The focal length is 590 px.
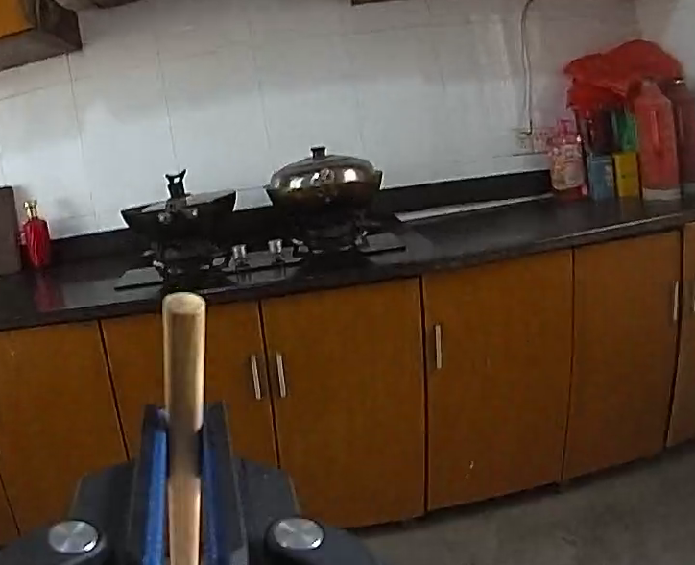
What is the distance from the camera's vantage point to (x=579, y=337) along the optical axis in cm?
145.0

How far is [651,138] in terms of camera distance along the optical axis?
158.3 centimetres

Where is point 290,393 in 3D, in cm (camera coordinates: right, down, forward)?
(-12.9, 26.0, 137.1)

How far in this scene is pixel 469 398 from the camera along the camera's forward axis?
4.740 feet

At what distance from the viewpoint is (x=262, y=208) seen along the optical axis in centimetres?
176.5

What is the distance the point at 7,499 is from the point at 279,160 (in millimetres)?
1283

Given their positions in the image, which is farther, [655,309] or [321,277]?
[655,309]

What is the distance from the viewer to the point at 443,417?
56.92 inches

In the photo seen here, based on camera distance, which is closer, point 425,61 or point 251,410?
point 251,410

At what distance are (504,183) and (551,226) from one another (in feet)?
1.43

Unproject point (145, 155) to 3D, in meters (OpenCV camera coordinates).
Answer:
(-0.616, -0.400, 1.726)

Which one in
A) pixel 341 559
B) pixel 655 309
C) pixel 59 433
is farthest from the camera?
pixel 655 309

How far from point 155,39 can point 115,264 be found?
0.72 meters

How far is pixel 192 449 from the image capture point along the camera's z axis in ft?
0.36

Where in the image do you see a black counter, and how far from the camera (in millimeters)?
(522, 237), 1423 millimeters

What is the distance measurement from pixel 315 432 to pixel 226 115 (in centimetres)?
98.1

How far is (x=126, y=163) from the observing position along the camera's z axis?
1722 millimetres

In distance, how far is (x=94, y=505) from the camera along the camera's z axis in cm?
8.5
